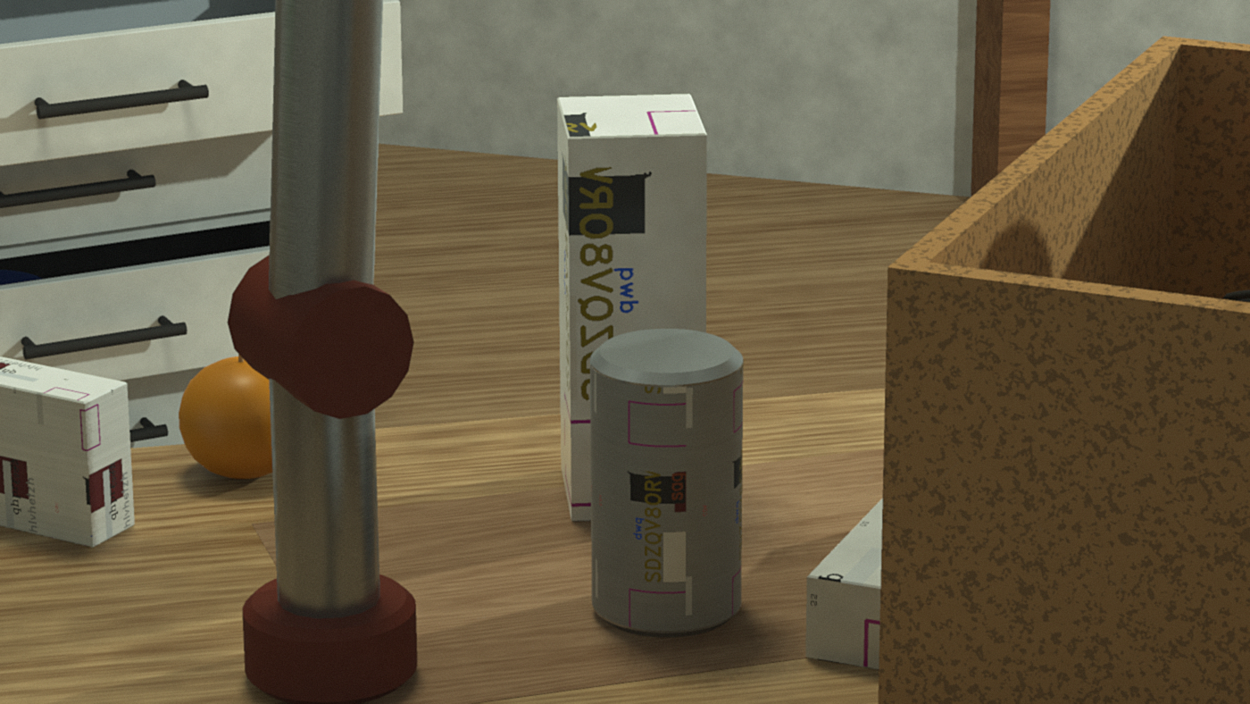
(1) How far does the camera sit from the can at pixel [666, 481]? Roughly is fine. Tell me briefly.
Solution: It's roughly 1.5 m from the lens.
(2) Find the distance between the box at pixel [624, 242] and pixel [95, 188]. Roughly is fine. Tell me briefly.
Solution: It's about 1.4 m.
(3) Can you measure pixel [1152, 521] to the can at pixel [666, 481]? Roughly is fine. Tell me briefly.
Solution: About 0.3 m.
(4) Between pixel [95, 188] and pixel [698, 476], which is nearer the lens? Tell me briefly.
Solution: Pixel [698, 476], by the look of it.
(5) How far into the scene is the box at pixel [624, 242], counting from the camera? Roughly is fine. Tell me briefly.
Solution: Its depth is about 1.6 m.
(6) How far off is pixel [1021, 583] from whoever took this picture? Roughly is fine. Tell me briefly.
Solution: Around 1.3 m.
(7) Tell me how far it is between pixel [1249, 298] and pixel [367, 108]. Roughly is fine. Tell me briefly.
Solution: It's about 0.4 m.
